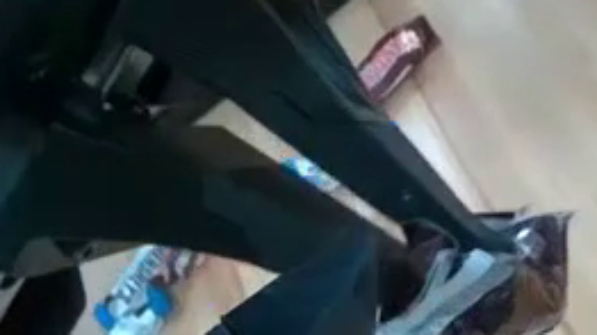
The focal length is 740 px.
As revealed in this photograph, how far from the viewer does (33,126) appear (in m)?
0.13

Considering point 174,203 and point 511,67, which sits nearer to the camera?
point 174,203

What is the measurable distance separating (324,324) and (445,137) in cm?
43.7

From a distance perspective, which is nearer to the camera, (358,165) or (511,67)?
(358,165)

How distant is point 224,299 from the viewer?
568mm

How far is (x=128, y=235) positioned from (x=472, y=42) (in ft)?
1.38

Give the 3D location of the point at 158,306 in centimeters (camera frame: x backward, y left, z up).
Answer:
(-58.3, 9.9, -10.2)

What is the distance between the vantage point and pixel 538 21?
0.49 meters

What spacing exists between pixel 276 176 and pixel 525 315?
0.176ft

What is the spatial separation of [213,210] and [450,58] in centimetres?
41.7

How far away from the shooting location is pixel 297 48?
12.8 centimetres

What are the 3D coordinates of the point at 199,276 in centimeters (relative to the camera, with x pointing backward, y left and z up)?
(-59.1, 7.1, -8.2)

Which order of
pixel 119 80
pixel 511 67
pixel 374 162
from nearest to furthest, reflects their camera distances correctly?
pixel 374 162 < pixel 119 80 < pixel 511 67

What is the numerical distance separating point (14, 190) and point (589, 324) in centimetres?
35.1

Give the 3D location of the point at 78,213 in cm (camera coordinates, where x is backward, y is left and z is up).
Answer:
(-13.5, 3.6, -0.7)

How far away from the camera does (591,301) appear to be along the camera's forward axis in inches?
15.92

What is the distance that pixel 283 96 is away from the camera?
129 millimetres

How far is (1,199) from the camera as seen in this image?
13.3 cm

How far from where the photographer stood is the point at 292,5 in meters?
0.14

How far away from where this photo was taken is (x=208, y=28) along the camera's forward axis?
0.12 meters

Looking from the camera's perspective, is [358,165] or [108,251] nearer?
[358,165]

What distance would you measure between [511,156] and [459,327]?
14.82 inches

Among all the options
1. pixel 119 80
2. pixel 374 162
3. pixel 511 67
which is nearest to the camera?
pixel 374 162
